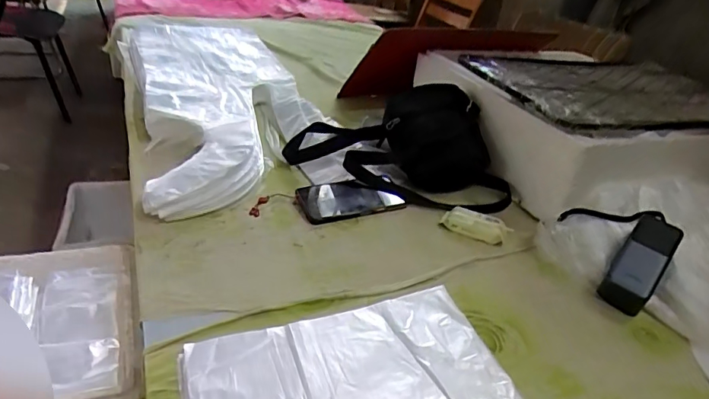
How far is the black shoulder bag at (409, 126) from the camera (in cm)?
83.0
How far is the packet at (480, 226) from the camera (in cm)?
71.9
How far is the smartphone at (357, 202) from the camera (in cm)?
75.4
